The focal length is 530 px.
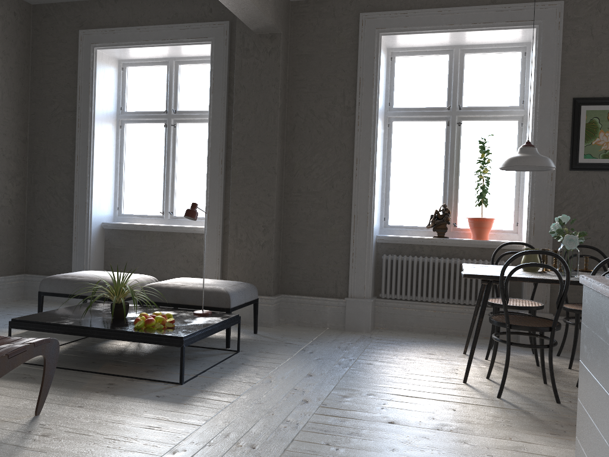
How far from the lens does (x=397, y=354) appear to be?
13.6 feet

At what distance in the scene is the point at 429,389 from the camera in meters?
3.32

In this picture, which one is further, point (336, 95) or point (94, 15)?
point (94, 15)

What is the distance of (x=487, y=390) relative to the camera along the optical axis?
11.0 ft

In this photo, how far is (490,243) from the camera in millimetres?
4827

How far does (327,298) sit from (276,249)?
68cm

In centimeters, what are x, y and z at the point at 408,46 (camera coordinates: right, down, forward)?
(80, -178, 517)

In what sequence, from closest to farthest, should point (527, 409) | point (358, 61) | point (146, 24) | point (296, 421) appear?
1. point (296, 421)
2. point (527, 409)
3. point (358, 61)
4. point (146, 24)

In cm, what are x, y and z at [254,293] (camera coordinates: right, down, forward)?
(-63, 56, 459)

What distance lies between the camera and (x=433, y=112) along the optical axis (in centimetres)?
515

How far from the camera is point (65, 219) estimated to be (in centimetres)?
580

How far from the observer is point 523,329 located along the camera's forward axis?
319 cm

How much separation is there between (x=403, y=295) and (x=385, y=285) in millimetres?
215

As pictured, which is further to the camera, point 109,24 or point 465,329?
point 109,24

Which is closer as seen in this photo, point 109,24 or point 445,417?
point 445,417

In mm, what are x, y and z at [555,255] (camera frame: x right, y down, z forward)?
(1327, 157, 3059)

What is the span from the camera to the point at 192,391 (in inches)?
123

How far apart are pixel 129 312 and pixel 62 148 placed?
9.17 feet

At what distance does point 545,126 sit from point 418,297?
6.15 feet

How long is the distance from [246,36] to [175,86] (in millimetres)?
1288

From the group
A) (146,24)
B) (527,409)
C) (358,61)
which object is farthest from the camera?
(146,24)

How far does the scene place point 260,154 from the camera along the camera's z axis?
5001 millimetres

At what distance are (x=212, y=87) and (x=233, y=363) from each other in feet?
9.46
